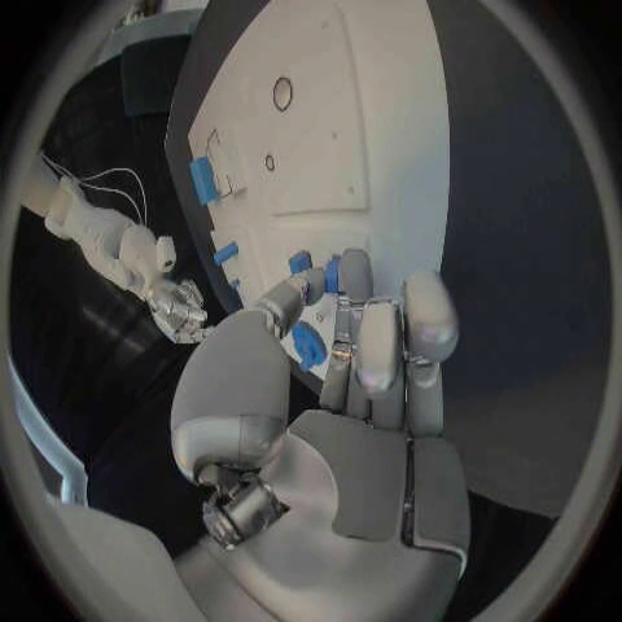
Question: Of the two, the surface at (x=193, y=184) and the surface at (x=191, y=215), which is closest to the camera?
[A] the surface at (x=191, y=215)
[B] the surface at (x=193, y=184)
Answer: B

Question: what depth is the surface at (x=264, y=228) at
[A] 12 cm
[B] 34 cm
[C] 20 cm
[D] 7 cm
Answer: C

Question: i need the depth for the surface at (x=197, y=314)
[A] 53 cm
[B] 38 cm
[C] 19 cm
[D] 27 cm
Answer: D

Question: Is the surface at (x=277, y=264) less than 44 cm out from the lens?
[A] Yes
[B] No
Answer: A

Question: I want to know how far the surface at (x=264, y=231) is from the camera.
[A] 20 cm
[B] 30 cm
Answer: A

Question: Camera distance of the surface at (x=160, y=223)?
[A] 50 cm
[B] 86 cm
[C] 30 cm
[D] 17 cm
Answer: A

